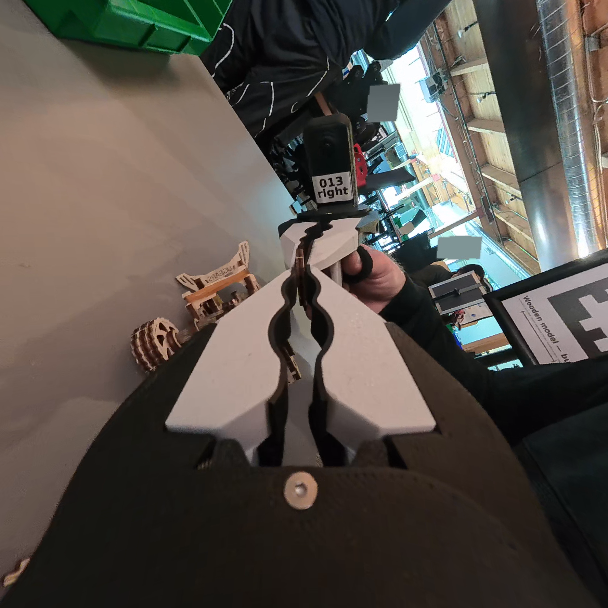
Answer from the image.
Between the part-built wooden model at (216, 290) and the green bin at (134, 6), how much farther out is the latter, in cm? ~2.7 centimetres
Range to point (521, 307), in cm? ~54.0 centimetres
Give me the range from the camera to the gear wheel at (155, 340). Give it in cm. ~14.6 centimetres
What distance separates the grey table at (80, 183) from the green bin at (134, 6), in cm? ~15.4 centimetres
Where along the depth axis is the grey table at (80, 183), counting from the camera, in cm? ~16.6 centimetres
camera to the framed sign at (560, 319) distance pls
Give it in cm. ~50.6 centimetres
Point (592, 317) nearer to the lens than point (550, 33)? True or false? True
